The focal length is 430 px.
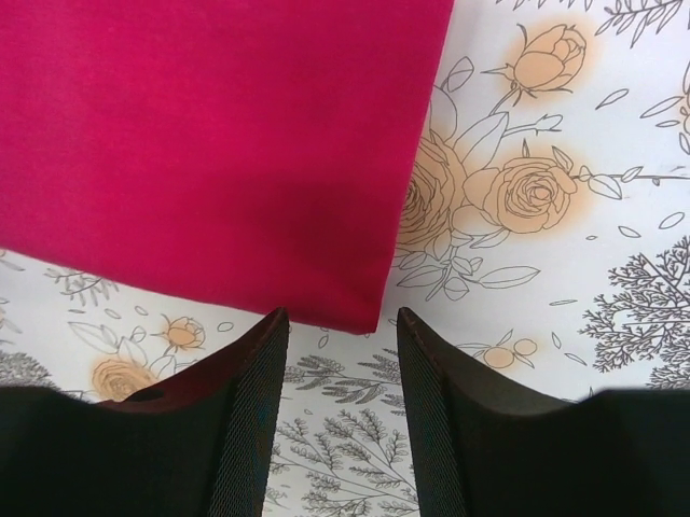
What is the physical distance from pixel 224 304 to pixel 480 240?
10.4 cm

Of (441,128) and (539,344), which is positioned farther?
(539,344)

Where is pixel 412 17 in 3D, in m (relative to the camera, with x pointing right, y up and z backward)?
(0.019, 0.069, -0.118)

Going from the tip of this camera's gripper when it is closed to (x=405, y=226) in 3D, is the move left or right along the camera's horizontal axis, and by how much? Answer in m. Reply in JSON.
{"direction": "right", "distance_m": 0.023}

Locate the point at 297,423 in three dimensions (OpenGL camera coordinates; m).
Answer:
(-0.023, -0.078, -0.204)

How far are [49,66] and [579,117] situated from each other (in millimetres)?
170

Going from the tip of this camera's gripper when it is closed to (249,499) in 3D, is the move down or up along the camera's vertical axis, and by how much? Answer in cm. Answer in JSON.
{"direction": "down", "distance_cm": 3.1}

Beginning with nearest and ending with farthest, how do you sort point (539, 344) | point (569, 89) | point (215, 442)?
point (215, 442) < point (569, 89) < point (539, 344)

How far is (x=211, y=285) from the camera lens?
0.172 m

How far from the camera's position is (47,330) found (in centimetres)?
20.4

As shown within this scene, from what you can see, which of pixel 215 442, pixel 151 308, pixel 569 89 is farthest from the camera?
pixel 151 308

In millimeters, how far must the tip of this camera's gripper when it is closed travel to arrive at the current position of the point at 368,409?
65

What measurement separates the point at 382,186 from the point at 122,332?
0.141 m

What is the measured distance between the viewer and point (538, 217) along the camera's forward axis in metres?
0.140

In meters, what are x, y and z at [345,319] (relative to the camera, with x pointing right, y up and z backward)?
(0.000, -0.022, -0.168)

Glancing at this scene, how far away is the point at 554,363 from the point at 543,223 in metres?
0.060

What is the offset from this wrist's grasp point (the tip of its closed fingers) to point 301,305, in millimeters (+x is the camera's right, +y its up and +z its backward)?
(-16, 2, -19)

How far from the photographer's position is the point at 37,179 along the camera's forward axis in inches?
6.28

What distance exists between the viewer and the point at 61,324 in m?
0.200

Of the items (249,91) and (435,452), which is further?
(249,91)

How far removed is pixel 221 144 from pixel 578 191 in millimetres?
118

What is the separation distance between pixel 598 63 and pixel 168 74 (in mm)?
129

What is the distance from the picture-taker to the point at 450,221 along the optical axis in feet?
0.478

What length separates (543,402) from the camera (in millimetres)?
71

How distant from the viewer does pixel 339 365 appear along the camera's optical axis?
0.183 m

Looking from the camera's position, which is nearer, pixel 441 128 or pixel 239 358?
pixel 239 358

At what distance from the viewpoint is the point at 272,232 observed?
0.155 m
